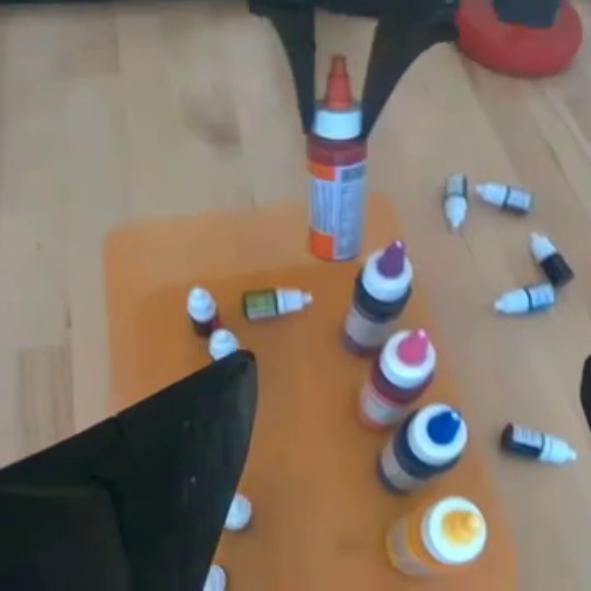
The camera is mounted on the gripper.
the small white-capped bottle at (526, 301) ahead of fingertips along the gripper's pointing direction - 0.282 m
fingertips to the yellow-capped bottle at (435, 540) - Right by 0.020 m, down by 0.133 m, forward by 0.090 m
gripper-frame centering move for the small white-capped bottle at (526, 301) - Right by 0.108 m, down by 0.091 m
